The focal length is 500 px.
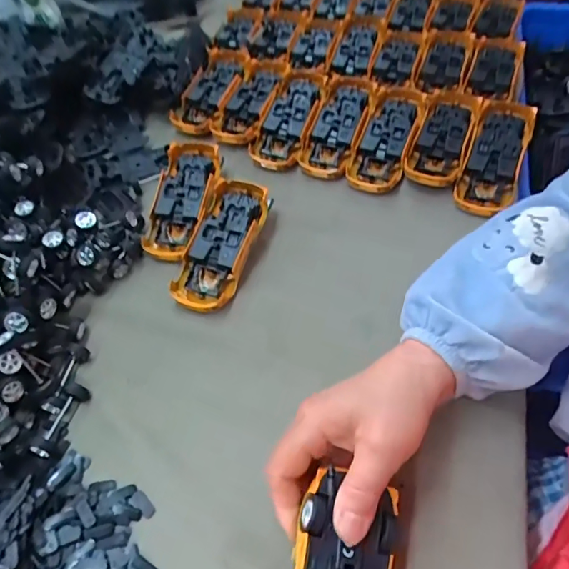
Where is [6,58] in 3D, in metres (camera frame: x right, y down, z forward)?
(-0.316, -0.257, 0.562)

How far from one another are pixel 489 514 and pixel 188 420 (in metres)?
0.211

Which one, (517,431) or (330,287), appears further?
(330,287)

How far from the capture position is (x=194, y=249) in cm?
43.8

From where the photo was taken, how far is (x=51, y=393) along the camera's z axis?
1.211 feet

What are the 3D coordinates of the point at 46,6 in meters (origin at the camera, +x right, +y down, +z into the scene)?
(-0.328, -0.384, 0.684)

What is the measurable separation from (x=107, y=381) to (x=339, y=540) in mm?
219

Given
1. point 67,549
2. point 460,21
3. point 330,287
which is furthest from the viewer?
point 460,21

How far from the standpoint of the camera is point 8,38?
569 mm

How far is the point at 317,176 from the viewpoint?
519mm

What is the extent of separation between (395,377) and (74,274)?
0.978ft

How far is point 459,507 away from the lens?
312 millimetres

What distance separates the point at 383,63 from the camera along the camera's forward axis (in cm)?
59.1

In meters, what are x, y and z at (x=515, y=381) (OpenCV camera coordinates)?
(0.146, 0.061, 0.314)

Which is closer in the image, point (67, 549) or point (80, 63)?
point (67, 549)

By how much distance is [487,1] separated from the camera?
2.049 feet

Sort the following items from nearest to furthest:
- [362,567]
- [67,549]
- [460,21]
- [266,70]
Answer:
[362,567] < [67,549] < [266,70] < [460,21]

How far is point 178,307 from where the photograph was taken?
1.408ft

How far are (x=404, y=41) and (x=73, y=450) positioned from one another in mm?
586

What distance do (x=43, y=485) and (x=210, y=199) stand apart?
27.2 centimetres

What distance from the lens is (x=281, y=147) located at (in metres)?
0.540

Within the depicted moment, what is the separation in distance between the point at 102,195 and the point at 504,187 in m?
0.404
